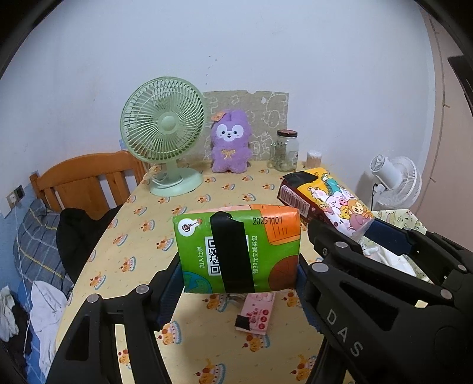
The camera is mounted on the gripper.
If the image is split into two equal columns numbered 0 and 1 from the left, which holds the green fan, column 0 or column 1? Return JSON.
Answer:
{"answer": "column 0"}
Pulled directly away from the camera, would the green fan lead the way ahead of the small pink tissue packet at pixel (257,310)? Return JSON.
Answer:
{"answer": "yes"}
If this scene were split into depth-ordered layers for compositing, would the layer for the purple plush sit above the layer for the green fan? Return JSON.
Answer:
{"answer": "no"}
If this photo were rotated 90 degrees counterclockwise, would the small pink tissue packet at pixel (257,310) end up below or above the green fan? Return JSON.
Answer:
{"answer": "above"}
Scanning this photo from top to bottom, which of the purple plush or the small pink tissue packet at pixel (257,310) do you reach last? Return JSON.
Answer:
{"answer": "the small pink tissue packet"}
